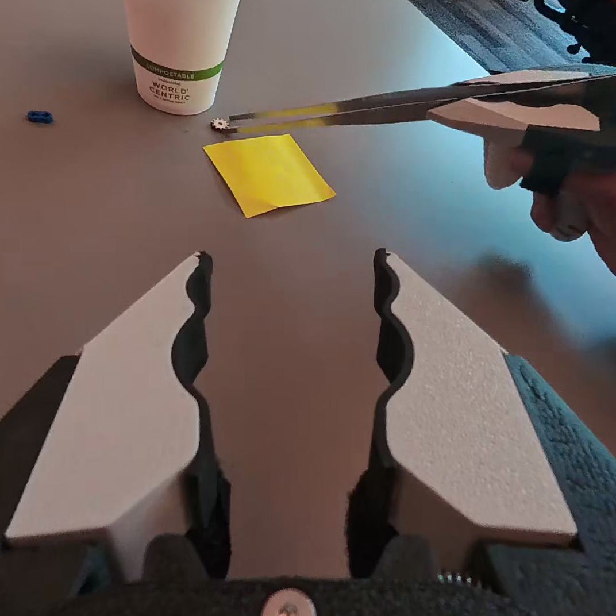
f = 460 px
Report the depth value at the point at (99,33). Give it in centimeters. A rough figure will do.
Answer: Estimated at 39 centimeters.
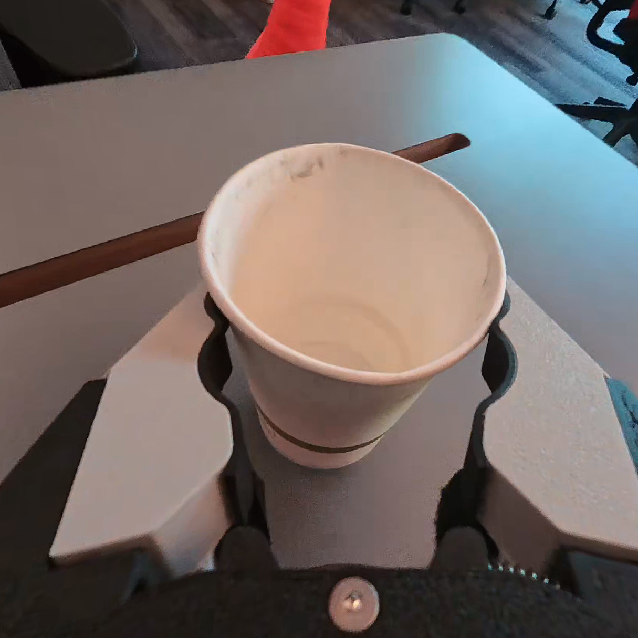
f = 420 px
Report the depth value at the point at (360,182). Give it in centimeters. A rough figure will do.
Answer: Estimated at 15 centimeters.
